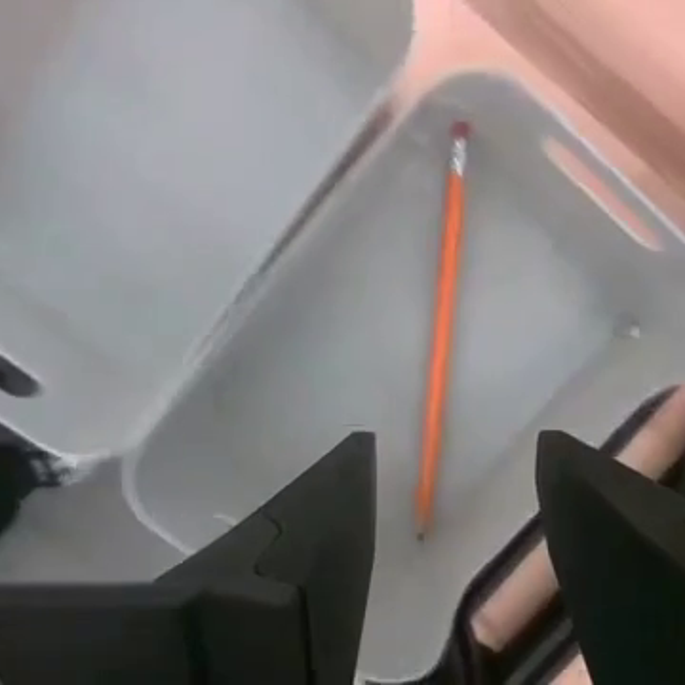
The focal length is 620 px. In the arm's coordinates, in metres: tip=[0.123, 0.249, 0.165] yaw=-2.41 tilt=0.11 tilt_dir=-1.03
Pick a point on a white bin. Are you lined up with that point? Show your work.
White bin: at (642, 286)
Spot straight below the gripper: (414, 290)
Error right in the picture ≈ 0.098 m
Error up in the picture ≈ 0.003 m
Picture right, in the arm's axes = (cos(yaw), sin(yaw)) = (cos(-2.41), sin(-2.41)) = (-0.744, -0.668)
Picture up, in the arm's axes = (-sin(yaw), cos(yaw)) = (0.668, -0.744)
Move = error right × picture right + error up × picture up = 0.098 × (-0.744, -0.668) + 0.003 × (0.668, -0.744) = (-0.071, -0.068) m
Goal = tip + move = (0.123, 0.249) + (-0.071, -0.068) = (0.052, 0.181) m
Length of the move = √((-0.071)² + (-0.068)²) = 0.098 m
Lined up (within 0.02 m)? 0.098 ≥ 0.02, so no
